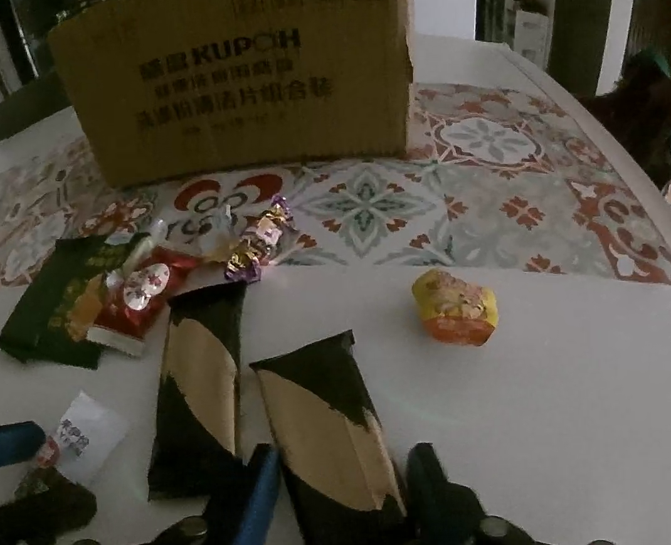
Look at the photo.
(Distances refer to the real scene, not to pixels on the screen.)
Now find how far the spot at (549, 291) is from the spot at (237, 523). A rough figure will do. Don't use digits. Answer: one hundred sixty-two millimetres
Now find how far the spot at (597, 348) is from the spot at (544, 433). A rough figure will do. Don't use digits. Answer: fifty-two millimetres
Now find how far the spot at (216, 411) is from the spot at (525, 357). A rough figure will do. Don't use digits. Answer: one hundred twenty-three millimetres
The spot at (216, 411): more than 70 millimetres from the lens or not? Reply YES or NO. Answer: YES
